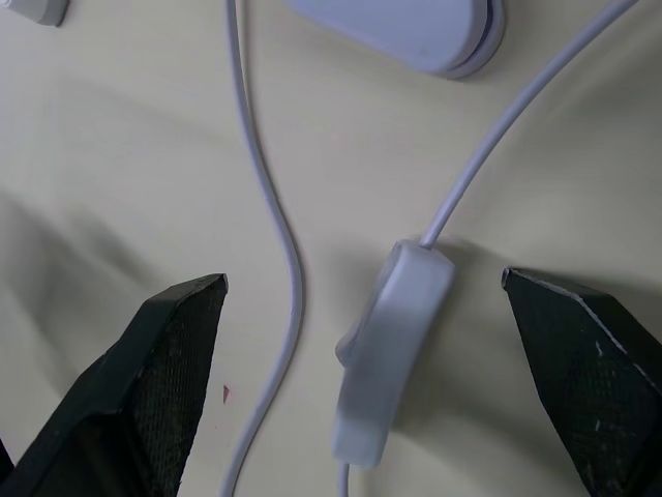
What's the spatial distance between point (630, 70) and the small white oblong switch at pixel (388, 341)? approx 82 mm
Point (604, 323) or the small white oblong switch at pixel (388, 341): which one is farther away from the camera? The small white oblong switch at pixel (388, 341) lies farther out.
Given 220 mm, is point (350, 403) nearer the camera than that? yes
